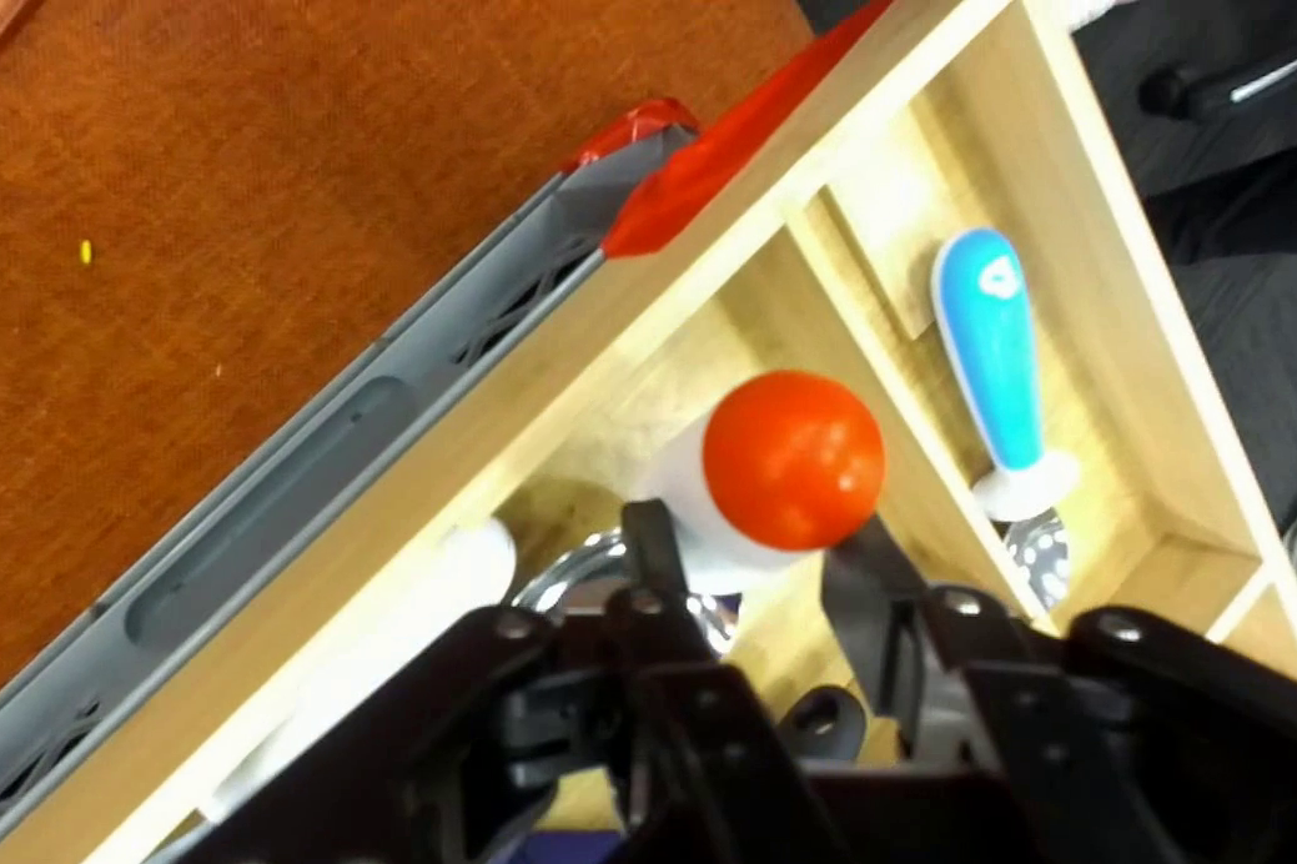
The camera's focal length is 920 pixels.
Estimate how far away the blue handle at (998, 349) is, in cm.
24.4
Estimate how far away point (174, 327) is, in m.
0.295
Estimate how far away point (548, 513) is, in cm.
23.0
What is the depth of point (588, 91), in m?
0.337
